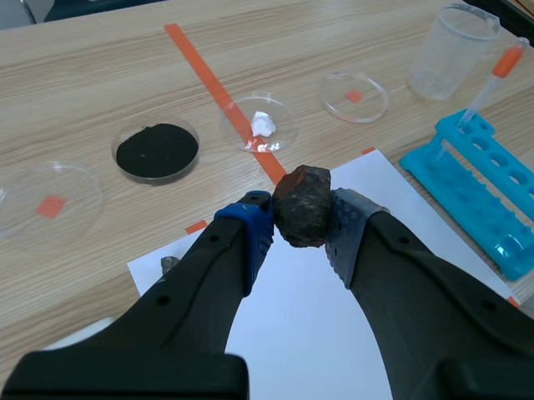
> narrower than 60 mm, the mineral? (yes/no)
yes
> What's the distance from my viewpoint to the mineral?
about 126 mm
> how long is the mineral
about 34 mm
